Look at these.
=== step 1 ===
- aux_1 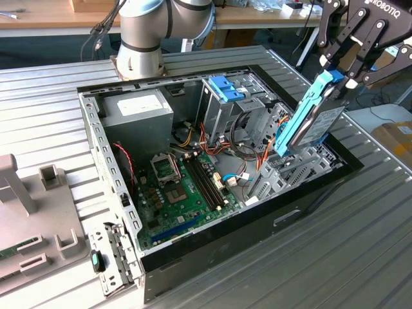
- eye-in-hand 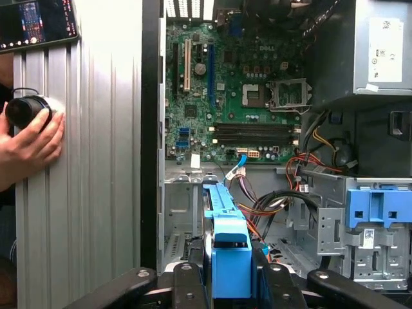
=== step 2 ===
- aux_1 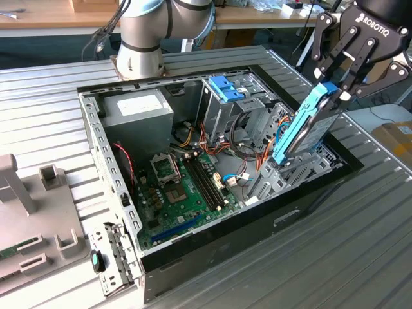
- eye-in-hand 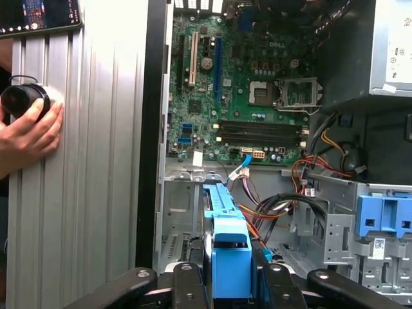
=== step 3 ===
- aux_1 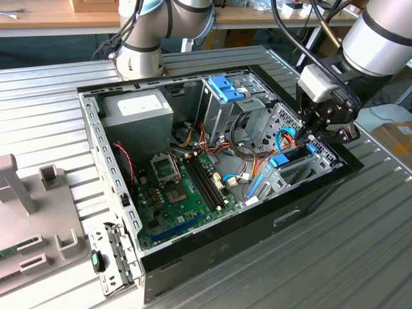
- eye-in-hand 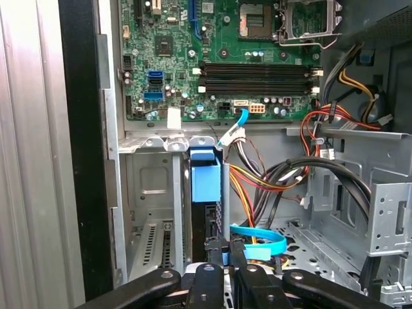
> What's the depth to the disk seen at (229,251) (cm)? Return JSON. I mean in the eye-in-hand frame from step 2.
{"estimate_cm": 13.5}
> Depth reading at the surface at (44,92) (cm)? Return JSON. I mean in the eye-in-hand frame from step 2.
{"estimate_cm": 41.7}
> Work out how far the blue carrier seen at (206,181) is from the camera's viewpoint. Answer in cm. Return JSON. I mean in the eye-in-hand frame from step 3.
{"estimate_cm": 18.5}
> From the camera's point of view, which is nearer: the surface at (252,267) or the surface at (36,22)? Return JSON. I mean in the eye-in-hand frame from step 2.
{"estimate": "surface at (252,267)"}
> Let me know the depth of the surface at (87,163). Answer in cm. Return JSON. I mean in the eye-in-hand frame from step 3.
{"estimate_cm": 15.6}
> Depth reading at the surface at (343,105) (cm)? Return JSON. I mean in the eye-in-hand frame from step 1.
{"estimate_cm": 39.8}
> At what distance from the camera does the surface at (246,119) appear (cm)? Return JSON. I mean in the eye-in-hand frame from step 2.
{"estimate_cm": 43.2}
